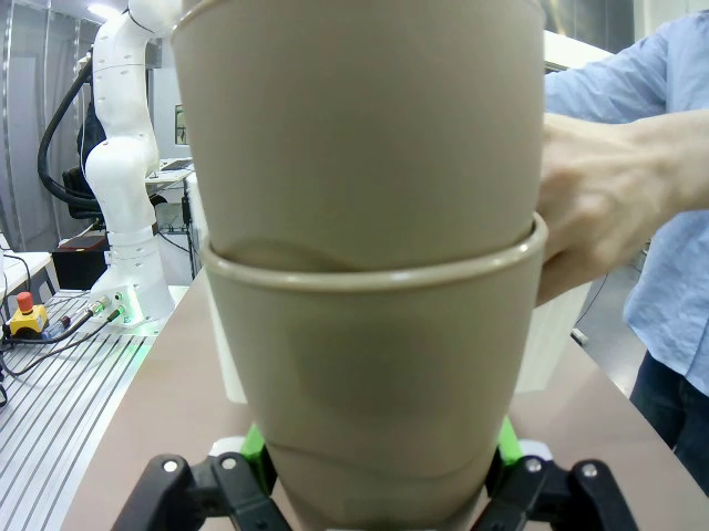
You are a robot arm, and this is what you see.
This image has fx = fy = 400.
<question>So which is further, the spot at column 288, row 386 or the spot at column 229, row 412? Format: JSON</question>
<answer>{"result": "spot at column 229, row 412"}</answer>
<question>Say whether the spot at column 279, row 310 is located less than 31 mm from the camera that shot this. Format: JSON</question>
<answer>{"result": false}</answer>
<question>distance from the spot at column 71, row 361 to the spot at column 409, row 346, in mm? No need to be exact. Format: JSON</question>
<answer>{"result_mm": 827}</answer>
<question>Let me know the depth of the spot at column 105, row 60. (in mm) No need to be exact. Format: JSON</question>
<answer>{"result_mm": 565}</answer>
